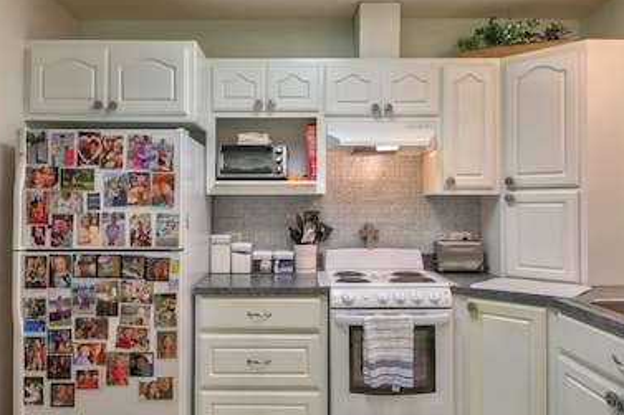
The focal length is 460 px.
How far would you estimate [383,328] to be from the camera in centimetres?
223

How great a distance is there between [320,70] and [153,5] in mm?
1081

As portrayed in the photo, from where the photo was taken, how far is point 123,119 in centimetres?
238

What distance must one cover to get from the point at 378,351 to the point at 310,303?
399mm

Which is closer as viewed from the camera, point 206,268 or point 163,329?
point 163,329

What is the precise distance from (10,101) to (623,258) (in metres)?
3.14

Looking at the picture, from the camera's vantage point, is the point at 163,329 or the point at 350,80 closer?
the point at 163,329

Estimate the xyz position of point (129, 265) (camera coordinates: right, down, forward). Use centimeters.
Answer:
(-85, 27, 212)

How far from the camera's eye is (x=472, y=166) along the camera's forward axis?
2659 mm

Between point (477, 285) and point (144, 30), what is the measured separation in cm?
251

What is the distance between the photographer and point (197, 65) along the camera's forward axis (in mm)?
2452

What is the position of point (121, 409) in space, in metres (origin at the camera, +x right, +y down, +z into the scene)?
(-0.89, 0.94, 2.12)

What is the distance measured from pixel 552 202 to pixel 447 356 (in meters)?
0.96

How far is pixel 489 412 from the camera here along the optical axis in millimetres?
2265

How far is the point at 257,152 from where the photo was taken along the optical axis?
8.78ft

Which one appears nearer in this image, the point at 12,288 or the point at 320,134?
the point at 12,288

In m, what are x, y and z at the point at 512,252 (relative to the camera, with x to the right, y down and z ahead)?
(1.10, 0.25, 2.59)

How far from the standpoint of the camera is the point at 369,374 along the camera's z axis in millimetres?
2223

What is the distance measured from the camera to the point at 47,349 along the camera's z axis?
82.4 inches

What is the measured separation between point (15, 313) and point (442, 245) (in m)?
2.27

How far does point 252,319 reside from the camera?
2.31m
